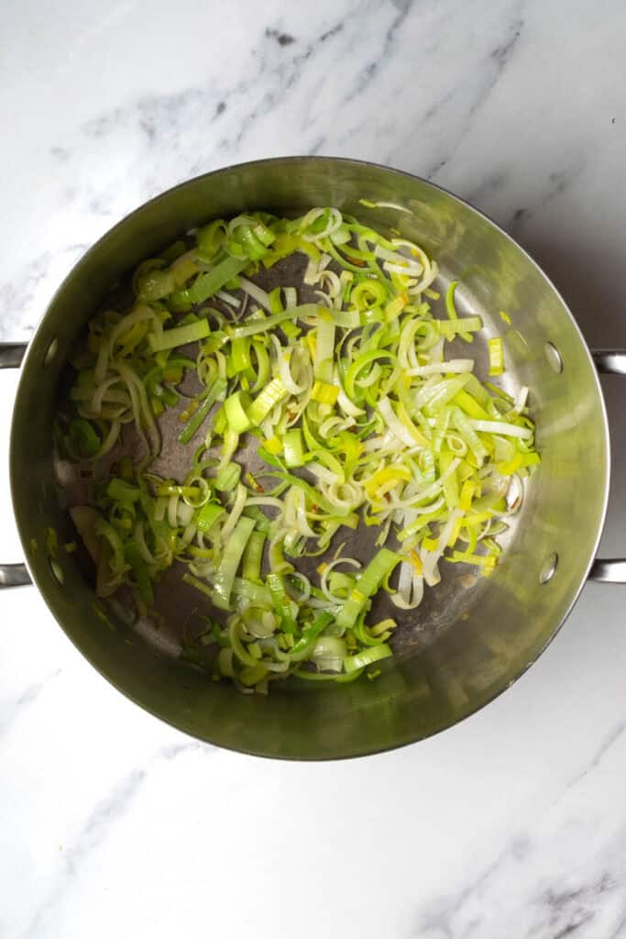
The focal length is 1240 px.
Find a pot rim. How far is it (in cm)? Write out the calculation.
Pixel: (238, 168)
Edge pixels: (74, 267), (562, 619)
Size in pixels = sqrt((562 - 74)^2 + (619 - 267)^2) = 602 px
True size ≈ 25.0 cm
Distance from the camera = focal length * true size / size in pixels = 1240 * 25.0 / 602 = 51.5 cm
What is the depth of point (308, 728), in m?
0.557
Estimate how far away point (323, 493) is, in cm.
58.7
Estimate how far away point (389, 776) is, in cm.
58.2
